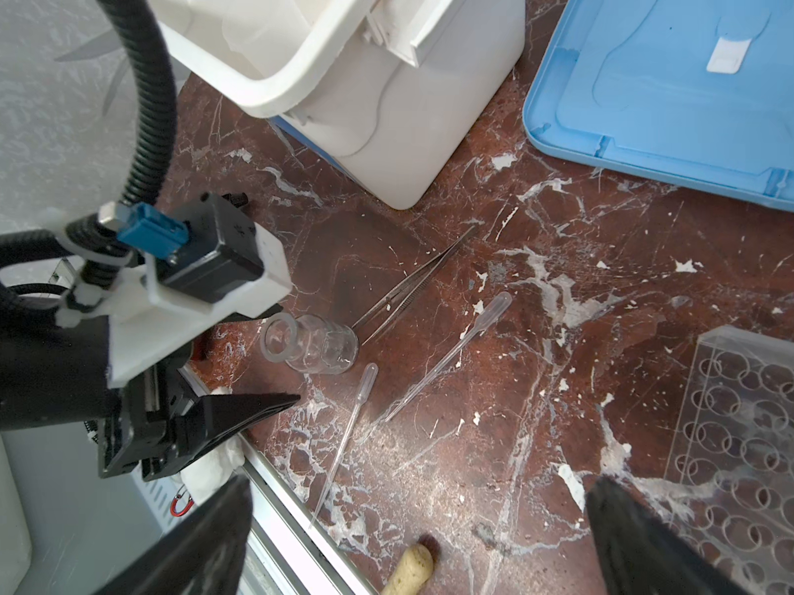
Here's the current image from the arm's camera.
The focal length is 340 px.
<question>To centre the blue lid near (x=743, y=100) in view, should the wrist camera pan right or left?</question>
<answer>Right</answer>
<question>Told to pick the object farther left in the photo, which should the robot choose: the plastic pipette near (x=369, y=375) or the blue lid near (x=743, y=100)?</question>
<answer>The plastic pipette</answer>
